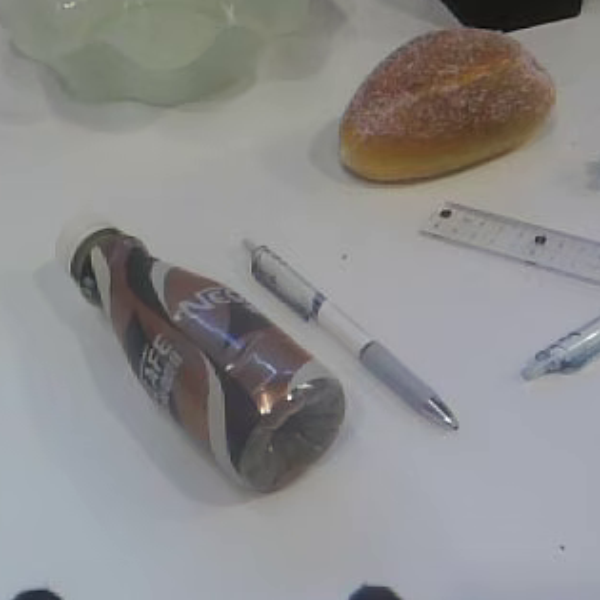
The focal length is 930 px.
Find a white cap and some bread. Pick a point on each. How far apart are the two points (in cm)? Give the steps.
White cap: at (80, 225), depth ≈ 45.2 cm
Bread: at (458, 98), depth ≈ 46.5 cm
Gap in the image plane ≈ 19.6 cm
Depth gap = 46.5 - 45.2 = 1.3 cm
Distance = √(gap in the image plane² + depth gap²) = √(19.6² + 1.3²) = 19.6 cm
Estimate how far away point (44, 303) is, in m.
0.470
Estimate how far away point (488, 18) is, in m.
0.577
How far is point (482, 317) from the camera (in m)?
0.443
